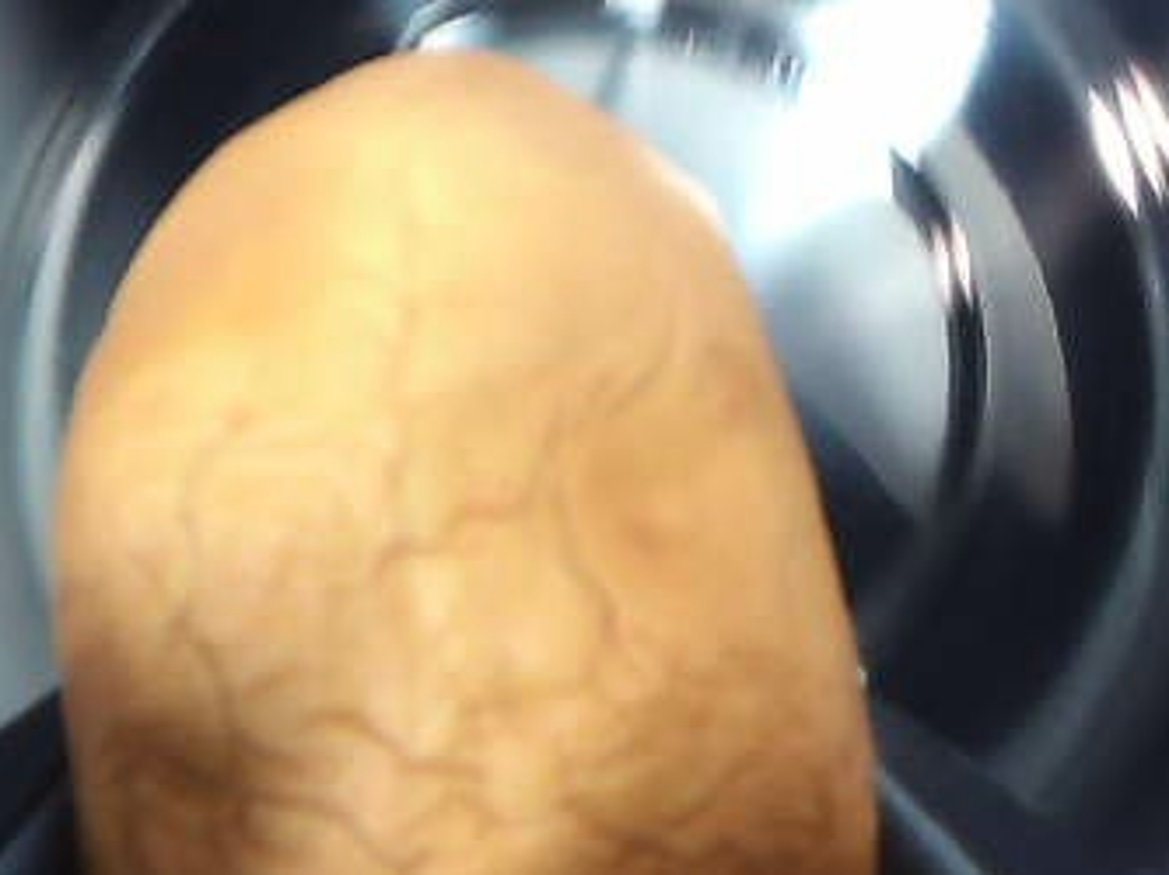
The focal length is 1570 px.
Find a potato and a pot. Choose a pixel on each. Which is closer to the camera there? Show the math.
Potato: pixel (463, 652), depth ~ 8.3 cm
Pot: pixel (1093, 253), depth ~ 26.2 cm
Compare the depths: 8.3 < 26.2
Closer: potato
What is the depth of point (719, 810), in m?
0.085
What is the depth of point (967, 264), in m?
0.278
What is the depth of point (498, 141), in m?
0.098
